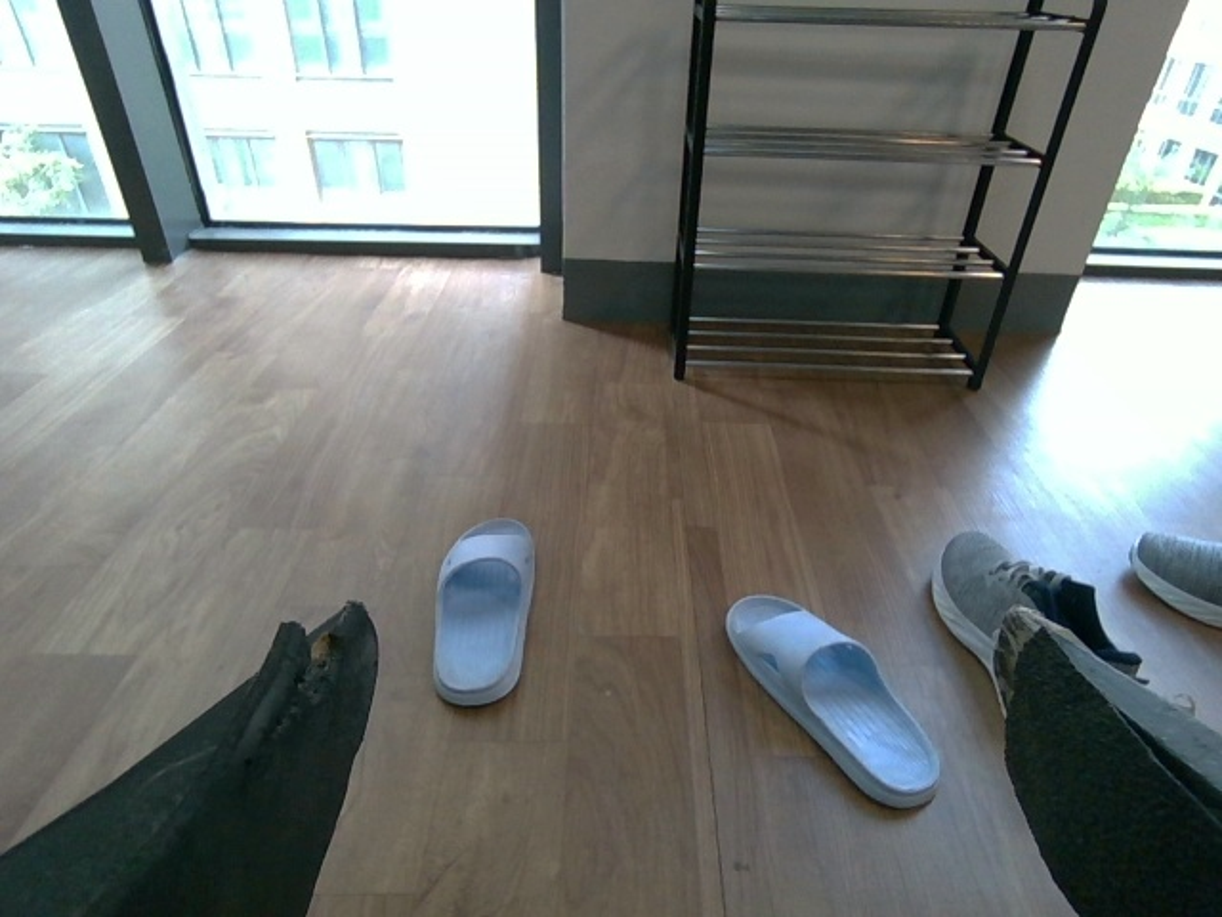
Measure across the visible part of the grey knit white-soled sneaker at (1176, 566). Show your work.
Actual size: about 8.4 cm
Opposite edges: (1176, 535), (1176, 608)
Size in pixels = 608 - 535 = 73 px
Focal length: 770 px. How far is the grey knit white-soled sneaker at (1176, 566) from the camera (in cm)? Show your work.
Distance from the camera = focal length * actual size / size in pixels = 770 * 8.4 / 73 = 88.6 cm
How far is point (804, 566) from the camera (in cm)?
85.3
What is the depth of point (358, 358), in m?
1.317
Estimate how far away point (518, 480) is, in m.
0.985
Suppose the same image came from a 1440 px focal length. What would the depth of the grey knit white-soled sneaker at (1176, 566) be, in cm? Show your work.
Distance from the camera = focal length * actual size / size in pixels = 1440 * 8.4 / 73 = 165.7 cm
